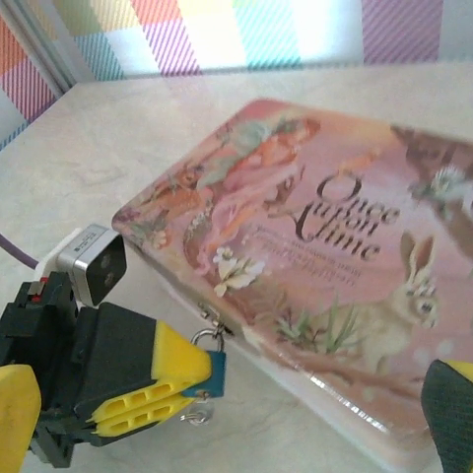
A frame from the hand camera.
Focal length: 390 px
**How far forward, along the gripper's axis, is the blue padlock @ column 212, row 388 from the tips of the jaws (mm)?**
85 millimetres

**Which direction and how far sideways to align the fingertips with the blue padlock @ column 212, row 388 (mm)?**
Left 8 millimetres

**Does pointing the jaws straight at the blue padlock @ column 212, row 388 require an upward or a downward shift in the gripper camera image?**
Down

